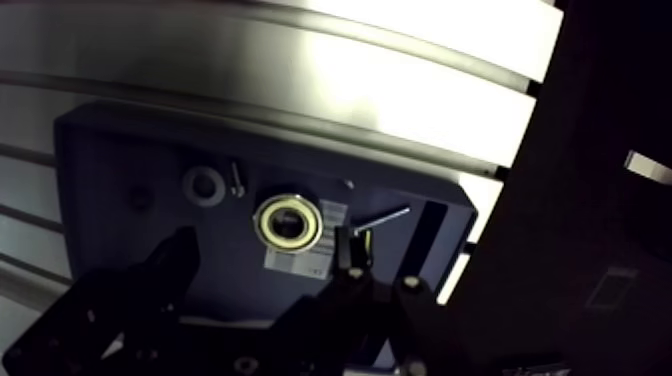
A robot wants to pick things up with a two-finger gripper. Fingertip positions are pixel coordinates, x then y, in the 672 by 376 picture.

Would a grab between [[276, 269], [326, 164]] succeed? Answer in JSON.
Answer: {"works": false, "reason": "blocked"}

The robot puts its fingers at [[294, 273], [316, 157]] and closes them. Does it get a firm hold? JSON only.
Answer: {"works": false, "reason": "blocked"}

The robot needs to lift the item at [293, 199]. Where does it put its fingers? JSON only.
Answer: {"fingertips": [[236, 207], [342, 227]]}

